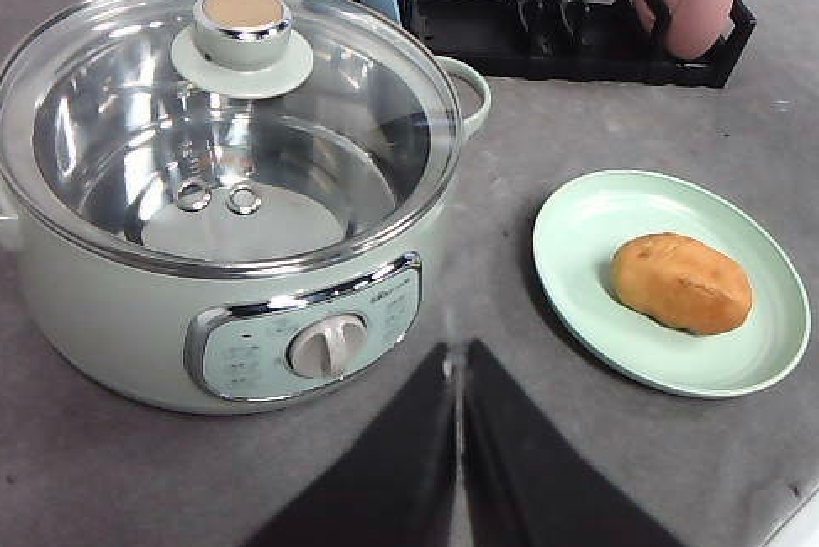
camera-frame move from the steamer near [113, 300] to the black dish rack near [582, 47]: 272 mm right, 183 mm up and 399 mm forward
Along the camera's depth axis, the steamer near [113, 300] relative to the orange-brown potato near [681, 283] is closer.
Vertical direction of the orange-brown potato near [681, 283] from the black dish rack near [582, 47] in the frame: down
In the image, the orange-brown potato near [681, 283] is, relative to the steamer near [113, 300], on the right.
